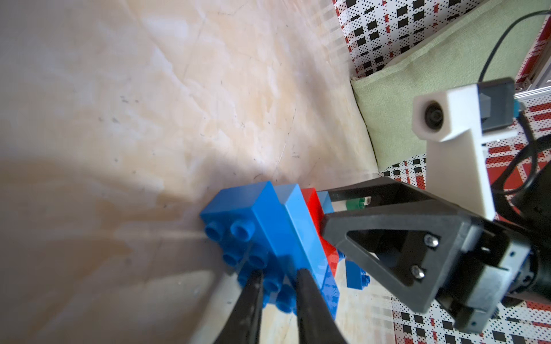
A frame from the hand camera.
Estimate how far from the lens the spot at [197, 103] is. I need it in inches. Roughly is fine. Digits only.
4

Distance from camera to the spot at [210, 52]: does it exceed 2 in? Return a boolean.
True

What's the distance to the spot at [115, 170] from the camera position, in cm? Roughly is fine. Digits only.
7

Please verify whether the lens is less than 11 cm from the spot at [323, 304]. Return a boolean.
True

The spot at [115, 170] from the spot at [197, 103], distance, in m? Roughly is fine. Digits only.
0.05

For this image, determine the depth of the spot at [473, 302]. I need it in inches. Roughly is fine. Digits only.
4

